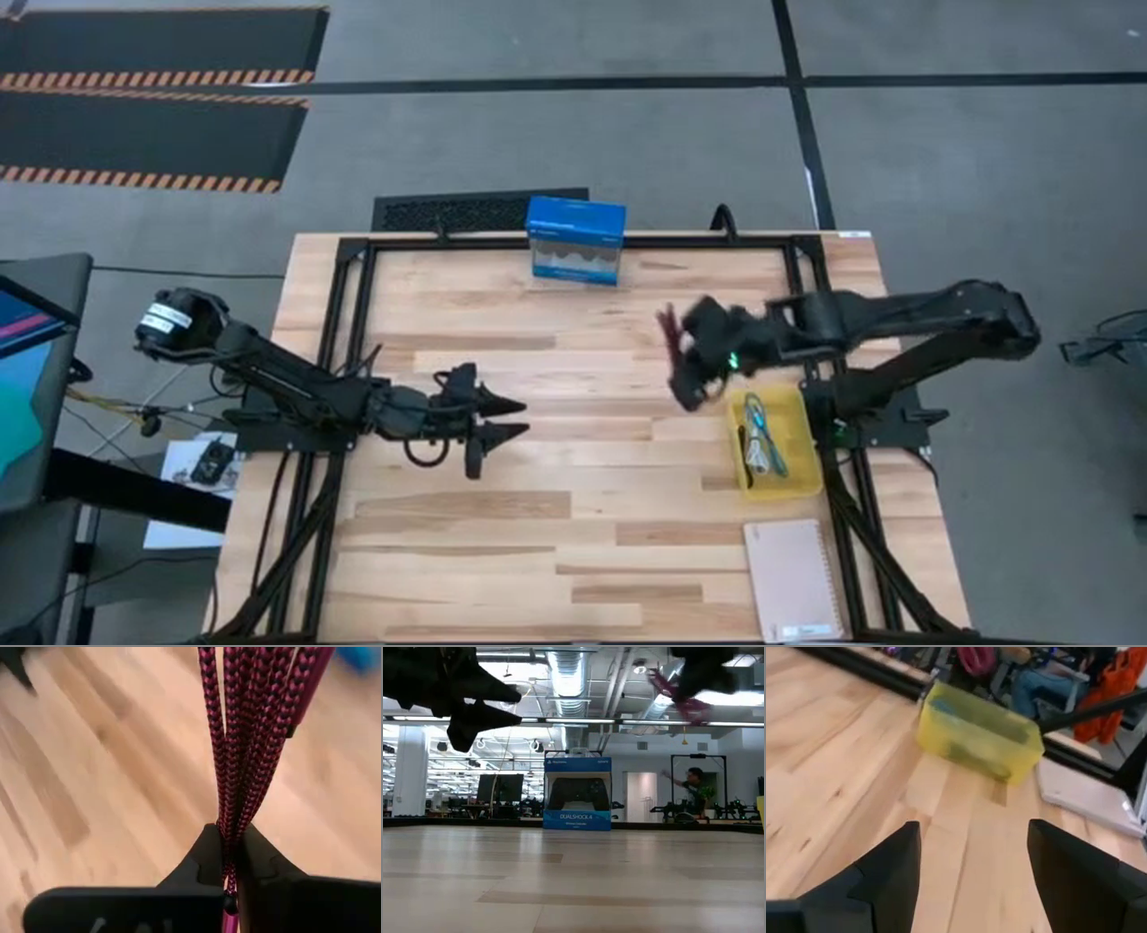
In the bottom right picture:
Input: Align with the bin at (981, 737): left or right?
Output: right
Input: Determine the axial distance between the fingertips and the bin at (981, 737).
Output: approximately 36.6 centimetres
